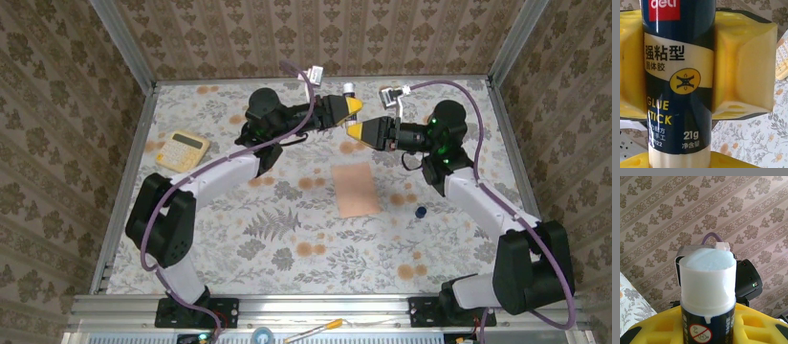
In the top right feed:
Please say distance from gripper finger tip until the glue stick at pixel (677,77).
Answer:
Something like 5.1 cm.
